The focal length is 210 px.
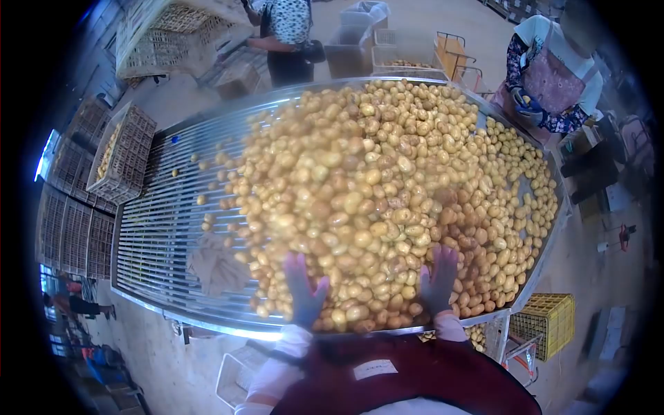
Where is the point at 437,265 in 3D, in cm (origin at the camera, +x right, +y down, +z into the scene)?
(23.9, 13.6, 49.3)

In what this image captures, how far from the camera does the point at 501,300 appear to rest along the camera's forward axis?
479 mm

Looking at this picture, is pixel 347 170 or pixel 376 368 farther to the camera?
pixel 347 170

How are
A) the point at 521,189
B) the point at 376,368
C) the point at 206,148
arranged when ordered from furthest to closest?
the point at 206,148
the point at 521,189
the point at 376,368

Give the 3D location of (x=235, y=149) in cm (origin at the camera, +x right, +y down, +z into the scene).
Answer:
(-42.5, -24.9, 73.0)

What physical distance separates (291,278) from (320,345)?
0.619ft

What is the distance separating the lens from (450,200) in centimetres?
53.9

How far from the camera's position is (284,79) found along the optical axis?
1.003m

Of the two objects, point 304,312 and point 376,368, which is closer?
point 376,368

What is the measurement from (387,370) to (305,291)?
0.868ft

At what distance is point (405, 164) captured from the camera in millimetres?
521

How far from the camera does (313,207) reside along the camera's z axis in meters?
0.476

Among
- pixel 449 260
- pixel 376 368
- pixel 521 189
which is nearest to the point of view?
pixel 376 368

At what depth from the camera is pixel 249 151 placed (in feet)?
2.401

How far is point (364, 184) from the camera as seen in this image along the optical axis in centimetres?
49.5

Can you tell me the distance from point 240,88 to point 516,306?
7.407ft

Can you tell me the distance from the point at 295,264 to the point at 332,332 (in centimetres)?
23.0

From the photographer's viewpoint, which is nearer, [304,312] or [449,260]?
[304,312]

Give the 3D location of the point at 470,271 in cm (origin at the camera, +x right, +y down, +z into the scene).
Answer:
(36.3, 16.9, 51.5)

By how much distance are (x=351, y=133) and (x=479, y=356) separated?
0.546m

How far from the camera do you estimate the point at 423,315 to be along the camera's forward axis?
51.2cm

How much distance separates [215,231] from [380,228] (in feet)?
1.877

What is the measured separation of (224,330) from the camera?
0.522 meters
